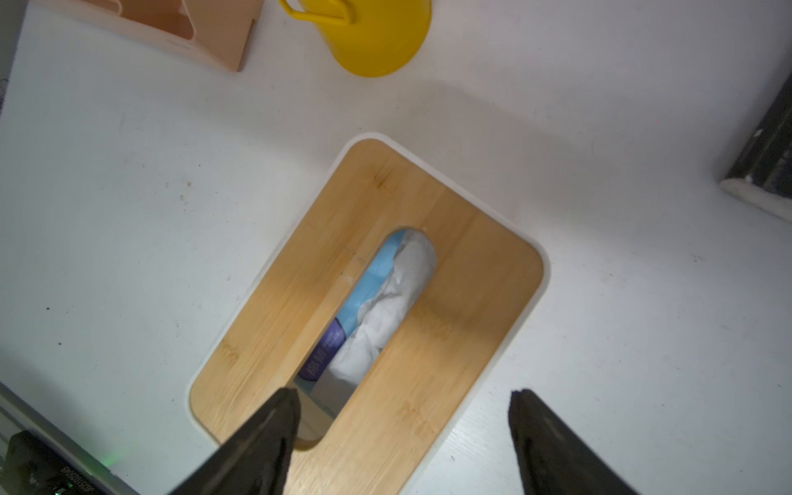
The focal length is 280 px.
**how far ahead of the gripper tips is the tissue box located at 472,278 along its axis
[inches]**
2.0 in

**Checking alignment with the tissue box located at 472,278: does the arm go left or right?**
right

